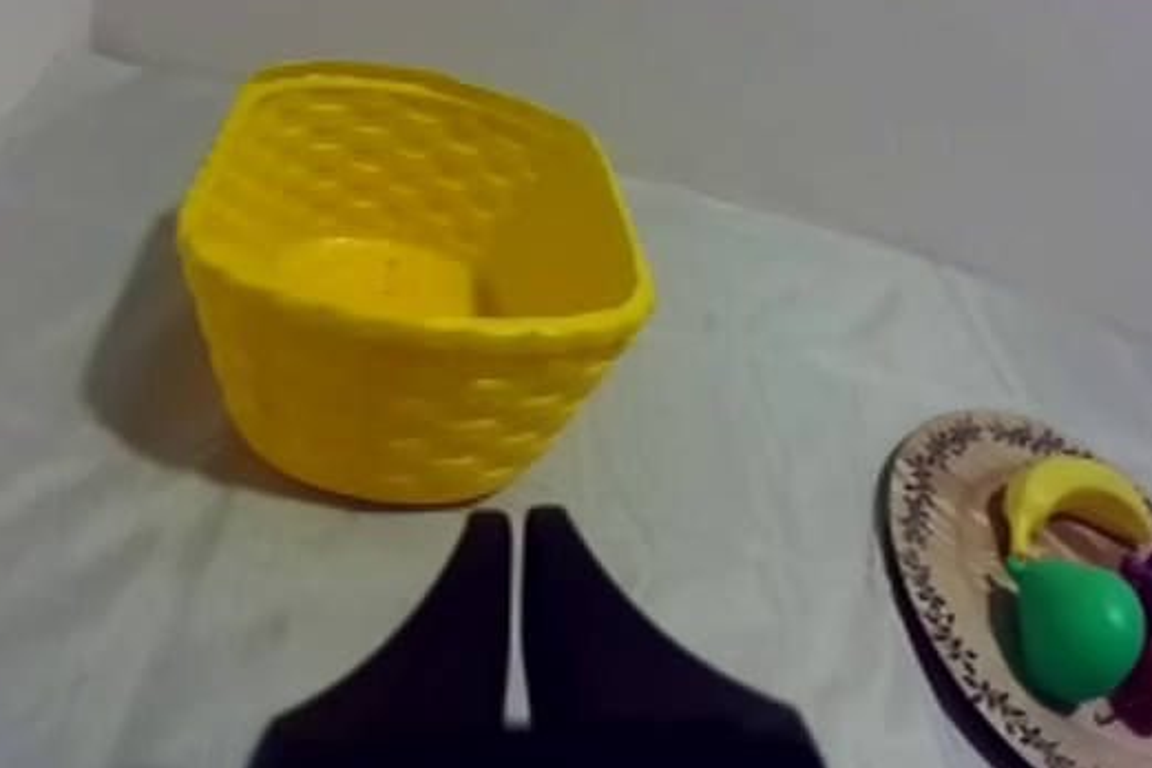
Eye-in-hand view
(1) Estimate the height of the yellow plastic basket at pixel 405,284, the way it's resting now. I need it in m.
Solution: It stands 0.114 m high.
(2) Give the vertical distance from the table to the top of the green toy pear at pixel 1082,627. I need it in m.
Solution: It reaches 0.060 m.
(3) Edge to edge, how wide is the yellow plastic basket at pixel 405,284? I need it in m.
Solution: That'd be about 0.174 m.
